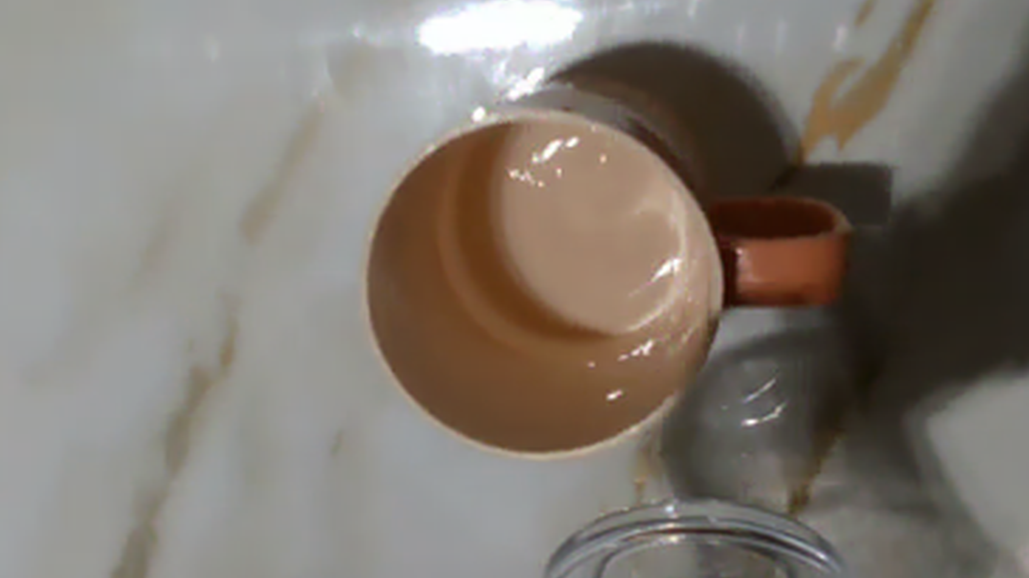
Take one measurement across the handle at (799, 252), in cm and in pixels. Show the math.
Physical span ≈ 3.1 cm
Edge pixels: (720, 252), (847, 252)
Span in the image = 847 − 720 = 127 px
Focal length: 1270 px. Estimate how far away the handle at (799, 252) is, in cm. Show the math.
Distance = focal length × physical span ÷ span in the image = 1270 × 3.1 ÷ 127 = 31.0 cm
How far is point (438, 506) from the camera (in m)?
0.430
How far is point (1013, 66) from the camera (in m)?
0.348
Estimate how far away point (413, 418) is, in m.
0.420
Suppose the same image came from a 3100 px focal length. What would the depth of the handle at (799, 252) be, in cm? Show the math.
Distance = focal length × physical span ÷ span in the image = 3100 × 3.1 ÷ 127 = 75.7 cm
